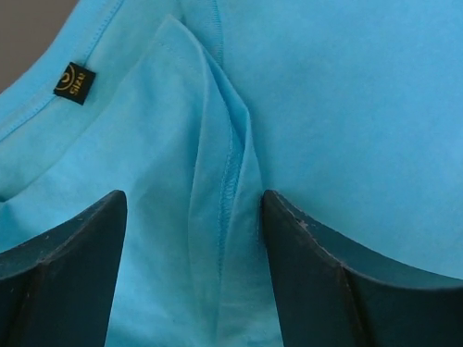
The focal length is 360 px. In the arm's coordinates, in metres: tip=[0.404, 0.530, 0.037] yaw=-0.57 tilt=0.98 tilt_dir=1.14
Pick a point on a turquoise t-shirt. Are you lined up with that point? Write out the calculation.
Turquoise t-shirt: at (315, 63)
Going straight down, the gripper lands at: (194, 198)
Gap right in the picture ≈ 0.050 m
Gap up in the picture ≈ 0.054 m
Picture right, in the arm's axes = (cos(yaw), sin(yaw)) = (cos(-0.57), sin(-0.57)) = (0.842, -0.540)
Picture up, in the arm's axes = (-sin(yaw), cos(yaw)) = (0.540, 0.842)
Move = gap right × picture right + gap up × picture up = 0.050 × (0.842, -0.540) + 0.054 × (0.540, 0.842) = (0.071, 0.018) m
Target = tip + move = (0.404, 0.530) + (0.071, 0.018) = (0.475, 0.548) m
Distance to move = √(0.071² + 0.018²) = 0.073 m
Lined up (within 0.02 m)? 0.073 ≥ 0.02, so no
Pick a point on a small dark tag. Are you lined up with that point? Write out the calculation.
Small dark tag: at (74, 85)
Going straight down, the gripper lands at: (194, 198)
Gap right in the picture ≈ -0.055 m
Gap up in the picture ≈ 0.049 m
Picture right, in the arm's axes = (cos(yaw), sin(yaw)) = (cos(-0.57), sin(-0.57)) = (0.842, -0.540)
Picture up, in the arm's axes = (-sin(yaw), cos(yaw)) = (0.540, 0.842)
Move = gap right × picture right + gap up × picture up = -0.055 × (0.842, -0.540) + 0.049 × (0.540, 0.842) = (-0.020, 0.071) m
Target = tip + move = (0.404, 0.530) + (-0.020, 0.071) = (0.384, 0.601) m
Distance to move = √((-0.020)² + 0.071²) = 0.074 m
Lined up (within 0.02 m)? 0.074 ≥ 0.02, so no
